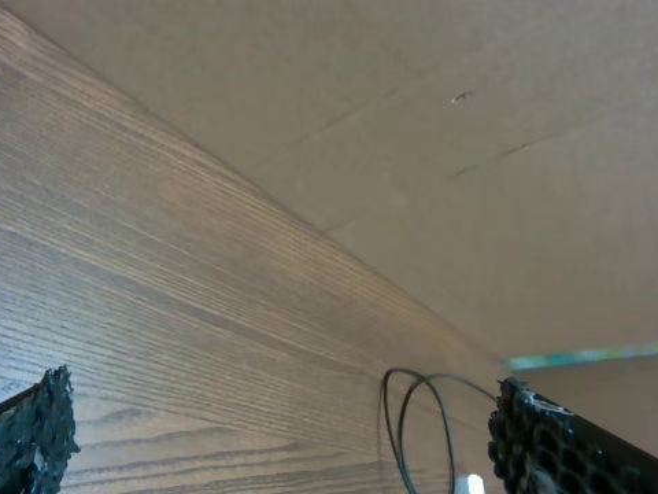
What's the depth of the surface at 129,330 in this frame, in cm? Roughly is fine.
roughly 32 cm
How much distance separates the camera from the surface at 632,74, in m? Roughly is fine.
roughly 0.39 m
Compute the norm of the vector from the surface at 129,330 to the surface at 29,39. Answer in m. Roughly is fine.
roughly 0.24 m
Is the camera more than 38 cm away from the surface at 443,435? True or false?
true
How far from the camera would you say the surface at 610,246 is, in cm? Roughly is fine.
roughly 62 cm
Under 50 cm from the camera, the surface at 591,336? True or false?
false
